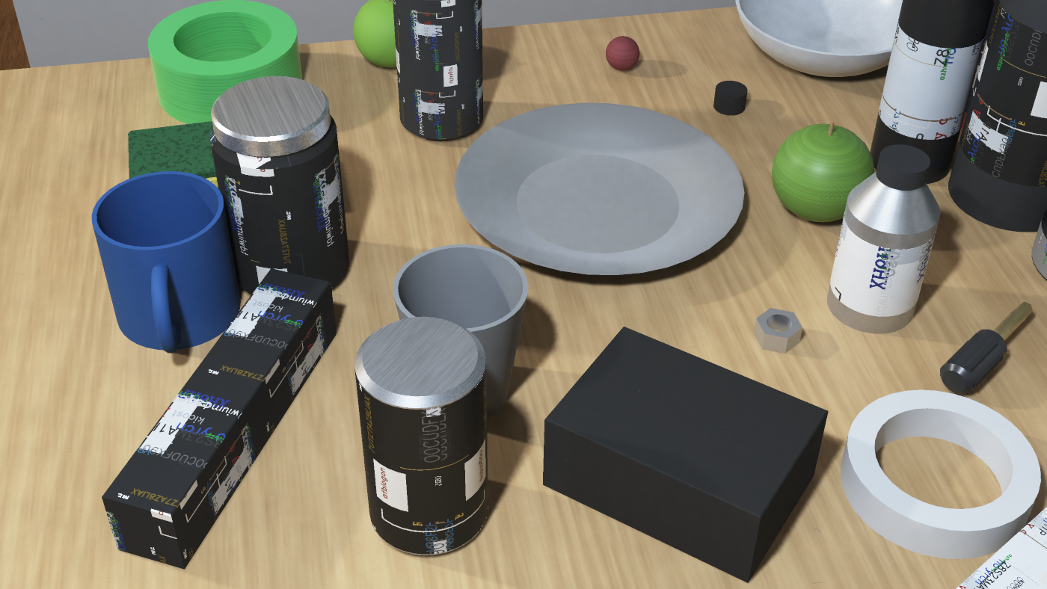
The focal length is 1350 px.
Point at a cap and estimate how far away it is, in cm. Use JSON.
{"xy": [730, 98], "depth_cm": 105.3}
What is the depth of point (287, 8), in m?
1.396
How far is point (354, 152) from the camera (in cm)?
102.1
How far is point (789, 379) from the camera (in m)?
0.841
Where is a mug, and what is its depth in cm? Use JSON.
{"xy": [170, 270], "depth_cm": 81.5}
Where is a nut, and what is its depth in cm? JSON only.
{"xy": [781, 324], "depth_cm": 87.1}
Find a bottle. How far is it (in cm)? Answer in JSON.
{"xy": [885, 244], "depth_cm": 82.6}
